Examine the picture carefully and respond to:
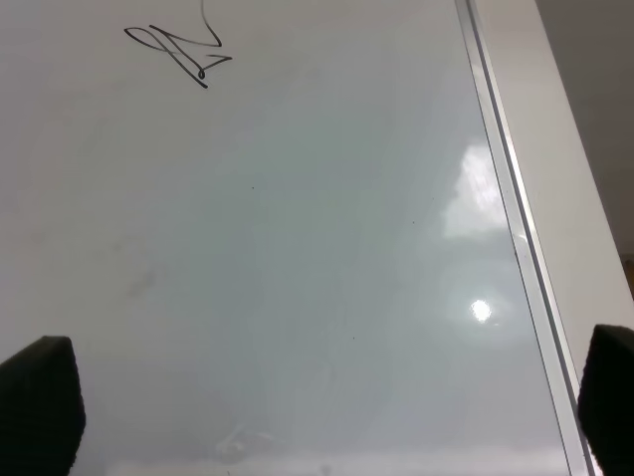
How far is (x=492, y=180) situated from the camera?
1.559 feet

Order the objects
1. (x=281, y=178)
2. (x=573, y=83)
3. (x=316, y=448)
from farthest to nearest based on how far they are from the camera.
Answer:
(x=573, y=83)
(x=281, y=178)
(x=316, y=448)

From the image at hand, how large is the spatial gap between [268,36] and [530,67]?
0.248 metres

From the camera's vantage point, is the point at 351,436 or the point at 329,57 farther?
the point at 329,57

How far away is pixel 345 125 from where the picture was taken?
495 millimetres

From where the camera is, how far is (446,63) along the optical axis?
548mm

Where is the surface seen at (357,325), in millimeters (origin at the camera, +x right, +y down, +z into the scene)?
(27, 58, 396)

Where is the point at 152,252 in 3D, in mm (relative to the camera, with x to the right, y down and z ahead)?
(-113, 10, 414)

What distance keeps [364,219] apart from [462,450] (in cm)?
17.2

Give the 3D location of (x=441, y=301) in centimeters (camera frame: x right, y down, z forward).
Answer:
(8.5, 4.3, 41.1)

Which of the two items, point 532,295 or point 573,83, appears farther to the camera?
point 573,83

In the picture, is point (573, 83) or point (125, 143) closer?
point (125, 143)

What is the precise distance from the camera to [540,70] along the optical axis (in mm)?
571

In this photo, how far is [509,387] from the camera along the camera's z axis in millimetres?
379

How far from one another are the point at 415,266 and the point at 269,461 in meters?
0.166

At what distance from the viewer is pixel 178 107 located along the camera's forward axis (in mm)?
493

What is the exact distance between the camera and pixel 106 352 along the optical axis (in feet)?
1.220

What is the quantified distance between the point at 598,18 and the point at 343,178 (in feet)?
1.475

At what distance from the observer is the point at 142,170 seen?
17.85 inches

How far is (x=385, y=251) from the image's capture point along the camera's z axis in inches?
16.93

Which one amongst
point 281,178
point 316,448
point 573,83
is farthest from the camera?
point 573,83

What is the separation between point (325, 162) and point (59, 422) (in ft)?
1.265

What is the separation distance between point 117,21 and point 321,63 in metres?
0.189
